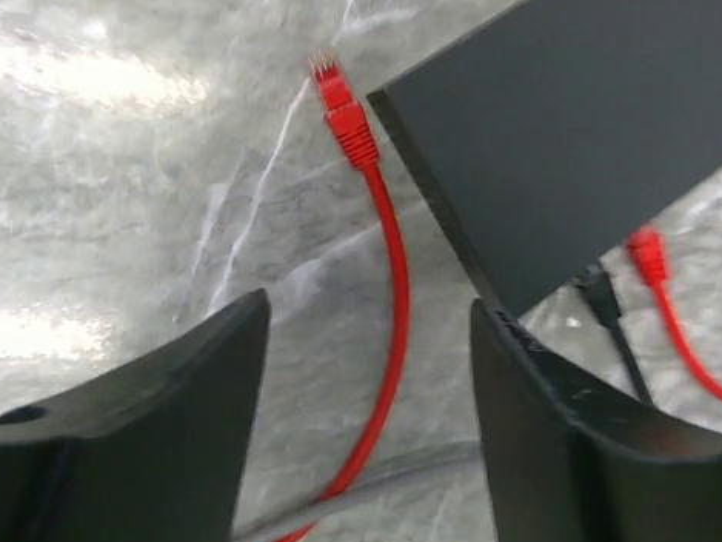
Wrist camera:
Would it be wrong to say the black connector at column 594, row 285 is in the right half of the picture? No.
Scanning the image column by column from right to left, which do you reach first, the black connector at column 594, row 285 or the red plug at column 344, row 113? The black connector.
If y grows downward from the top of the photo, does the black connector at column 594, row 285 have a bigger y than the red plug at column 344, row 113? Yes.
